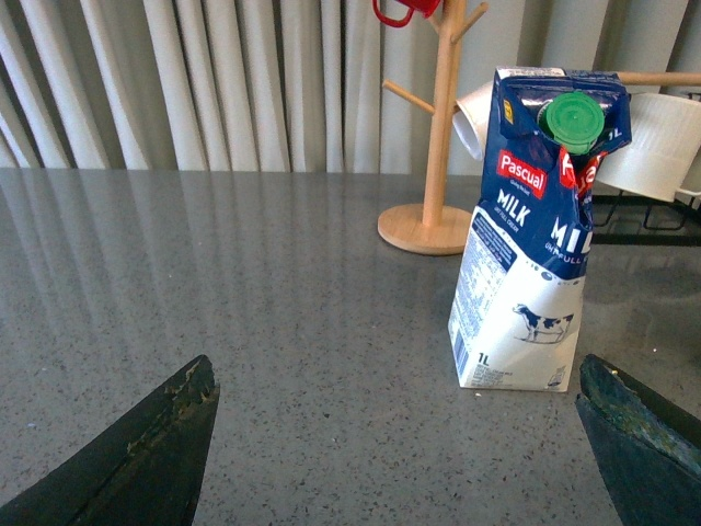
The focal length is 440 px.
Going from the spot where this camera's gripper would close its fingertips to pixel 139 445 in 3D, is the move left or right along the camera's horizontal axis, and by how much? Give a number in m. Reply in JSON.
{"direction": "left", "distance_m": 0.043}

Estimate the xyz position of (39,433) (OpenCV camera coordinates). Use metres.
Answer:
(-0.190, 0.100, 0.265)

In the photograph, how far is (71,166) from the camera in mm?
740

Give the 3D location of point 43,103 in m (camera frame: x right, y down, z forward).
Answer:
(-0.485, -0.262, 0.683)

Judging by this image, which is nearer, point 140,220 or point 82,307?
point 82,307

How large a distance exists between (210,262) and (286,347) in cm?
16.5

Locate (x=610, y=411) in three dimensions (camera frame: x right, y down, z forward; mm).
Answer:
(52, 28, 86)

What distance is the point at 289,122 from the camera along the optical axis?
0.695 metres

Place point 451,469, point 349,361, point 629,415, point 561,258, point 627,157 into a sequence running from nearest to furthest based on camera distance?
point 629,415 < point 561,258 < point 451,469 < point 349,361 < point 627,157

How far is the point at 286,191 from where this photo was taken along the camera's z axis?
64.7cm

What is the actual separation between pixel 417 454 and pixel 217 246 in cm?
32.8

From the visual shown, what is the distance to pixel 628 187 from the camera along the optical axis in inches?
18.00

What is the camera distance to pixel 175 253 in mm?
472

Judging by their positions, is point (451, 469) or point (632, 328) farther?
point (632, 328)

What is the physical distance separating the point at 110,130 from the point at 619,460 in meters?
0.830

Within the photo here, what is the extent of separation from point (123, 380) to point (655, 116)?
53.5 cm

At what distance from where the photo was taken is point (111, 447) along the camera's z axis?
0.069m

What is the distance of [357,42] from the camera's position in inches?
24.19

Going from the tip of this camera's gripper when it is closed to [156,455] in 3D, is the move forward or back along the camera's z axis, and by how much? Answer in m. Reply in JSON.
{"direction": "back", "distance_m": 0.028}

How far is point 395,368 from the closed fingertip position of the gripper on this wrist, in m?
0.227

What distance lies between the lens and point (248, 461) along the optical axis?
9.87 inches

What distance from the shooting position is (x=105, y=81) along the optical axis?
662mm

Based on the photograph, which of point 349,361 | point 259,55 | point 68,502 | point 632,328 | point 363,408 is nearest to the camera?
point 68,502

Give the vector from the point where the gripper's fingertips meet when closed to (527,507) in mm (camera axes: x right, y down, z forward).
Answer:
(85, 105, 129)

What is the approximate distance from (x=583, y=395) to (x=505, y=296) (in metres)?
0.166

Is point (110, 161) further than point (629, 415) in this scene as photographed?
Yes

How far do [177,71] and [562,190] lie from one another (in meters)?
0.621
